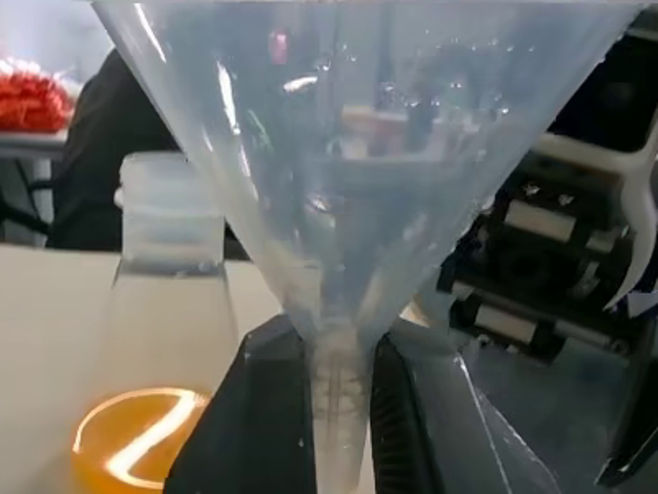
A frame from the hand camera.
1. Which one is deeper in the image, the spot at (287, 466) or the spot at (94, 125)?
The spot at (94, 125).
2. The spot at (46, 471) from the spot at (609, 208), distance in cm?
About 27.3 centimeters.
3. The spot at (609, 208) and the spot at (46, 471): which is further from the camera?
The spot at (46, 471).
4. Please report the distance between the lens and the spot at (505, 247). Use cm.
About 19.7 centimeters.
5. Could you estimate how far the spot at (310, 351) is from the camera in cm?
About 9.0 centimeters.
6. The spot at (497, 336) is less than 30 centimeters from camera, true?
Yes.
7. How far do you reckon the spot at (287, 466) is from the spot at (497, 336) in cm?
About 15.5 centimeters.
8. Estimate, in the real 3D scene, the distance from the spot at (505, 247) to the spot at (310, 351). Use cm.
About 12.1 centimeters.
